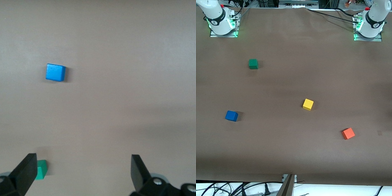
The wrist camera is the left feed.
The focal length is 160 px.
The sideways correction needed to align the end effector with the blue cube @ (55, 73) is 4 inches left.
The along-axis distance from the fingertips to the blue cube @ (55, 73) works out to 14 inches.
